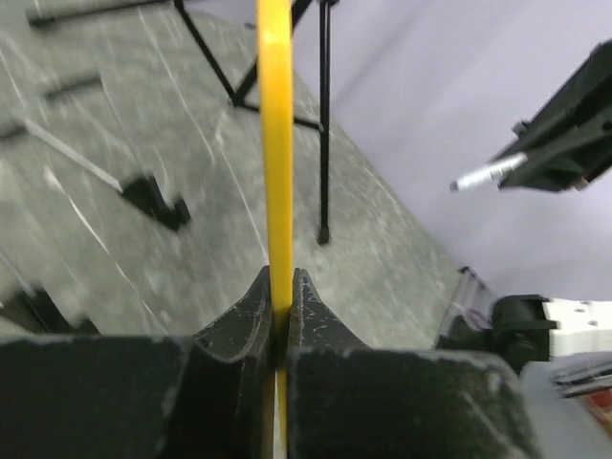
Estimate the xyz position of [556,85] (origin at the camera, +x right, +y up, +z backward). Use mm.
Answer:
(431, 251, -635)

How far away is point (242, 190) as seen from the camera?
49.1cm

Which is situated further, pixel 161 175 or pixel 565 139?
pixel 161 175

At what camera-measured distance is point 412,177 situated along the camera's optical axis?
0.810m

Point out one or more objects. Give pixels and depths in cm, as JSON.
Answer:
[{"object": "marker", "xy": [488, 174], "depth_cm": 26.2}]

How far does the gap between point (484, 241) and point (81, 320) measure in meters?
0.739

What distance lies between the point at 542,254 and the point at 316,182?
481 millimetres

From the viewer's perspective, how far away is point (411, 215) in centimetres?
79.1

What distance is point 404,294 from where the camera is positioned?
600 millimetres

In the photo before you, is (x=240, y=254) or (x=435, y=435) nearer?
(x=435, y=435)

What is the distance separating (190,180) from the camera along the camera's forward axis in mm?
445

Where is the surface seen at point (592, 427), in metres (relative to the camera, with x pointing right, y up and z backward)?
(0.591, -0.403, -0.762)

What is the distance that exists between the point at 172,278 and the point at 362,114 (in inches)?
24.03

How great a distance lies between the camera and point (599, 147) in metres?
0.282

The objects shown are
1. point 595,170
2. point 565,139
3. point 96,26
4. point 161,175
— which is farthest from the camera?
point 96,26

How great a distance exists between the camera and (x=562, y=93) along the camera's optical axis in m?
0.279

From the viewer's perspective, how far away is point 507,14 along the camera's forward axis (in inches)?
25.13

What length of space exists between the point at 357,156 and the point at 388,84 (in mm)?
161
